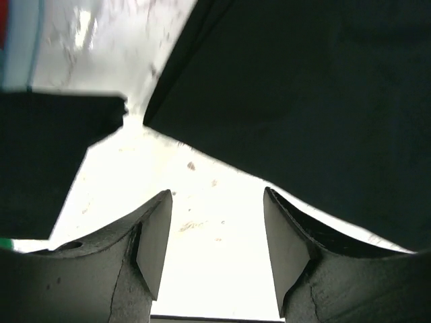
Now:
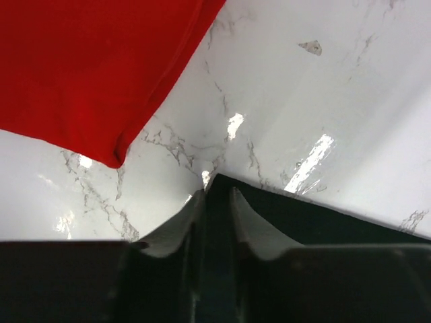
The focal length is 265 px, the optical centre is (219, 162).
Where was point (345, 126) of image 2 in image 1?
out of view
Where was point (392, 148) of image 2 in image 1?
out of view
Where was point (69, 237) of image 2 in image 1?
out of view
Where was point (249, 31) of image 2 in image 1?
out of view
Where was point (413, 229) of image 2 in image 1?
out of view
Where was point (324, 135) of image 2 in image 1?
out of view
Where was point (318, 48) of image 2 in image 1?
out of view
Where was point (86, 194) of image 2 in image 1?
out of view
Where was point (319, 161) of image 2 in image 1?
out of view
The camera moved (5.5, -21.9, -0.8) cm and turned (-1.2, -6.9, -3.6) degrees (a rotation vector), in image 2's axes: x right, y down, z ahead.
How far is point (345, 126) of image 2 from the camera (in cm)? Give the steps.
Same point in image 1: out of view, so can't triangulate
Estimated depth ≈ 14.3 cm
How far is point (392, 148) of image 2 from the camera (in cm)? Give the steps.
Same point in image 1: out of view, so can't triangulate
Estimated depth ≈ 15.4 cm
